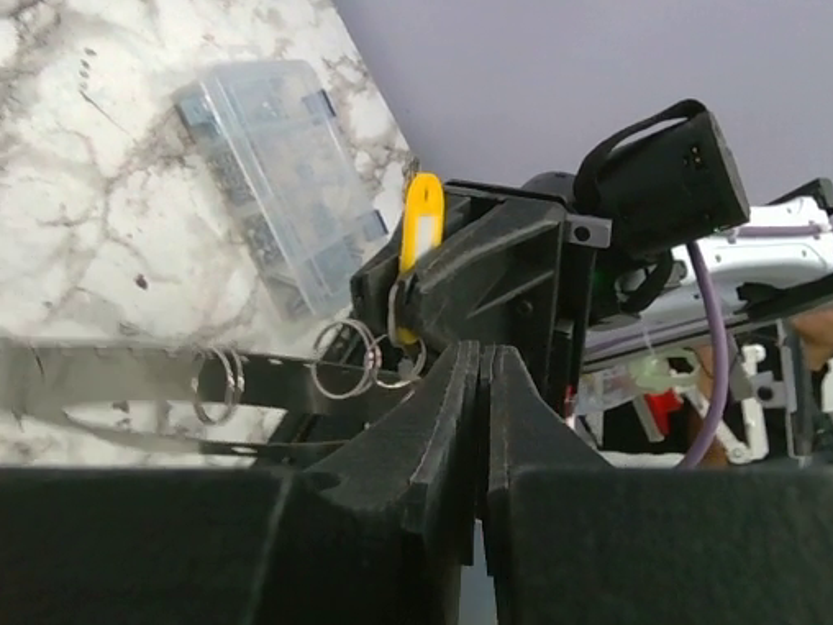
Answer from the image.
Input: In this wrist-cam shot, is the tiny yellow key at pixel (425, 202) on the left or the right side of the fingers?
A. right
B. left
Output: B
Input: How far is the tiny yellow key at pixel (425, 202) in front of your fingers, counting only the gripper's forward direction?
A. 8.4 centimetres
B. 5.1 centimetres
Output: B
